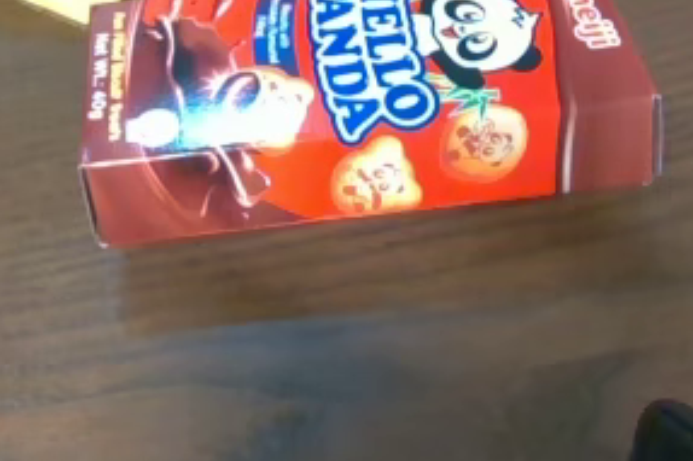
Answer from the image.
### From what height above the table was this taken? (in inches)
7.6

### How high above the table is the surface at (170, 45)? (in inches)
1.6

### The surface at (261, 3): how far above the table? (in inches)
1.6

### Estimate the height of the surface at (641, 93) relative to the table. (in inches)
1.6

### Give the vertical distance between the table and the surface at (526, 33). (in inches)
1.6

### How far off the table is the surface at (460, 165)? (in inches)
1.2

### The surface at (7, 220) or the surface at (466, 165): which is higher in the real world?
surface at (466, 165)

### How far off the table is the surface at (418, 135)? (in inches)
1.6

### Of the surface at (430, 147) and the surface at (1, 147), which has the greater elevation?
surface at (430, 147)

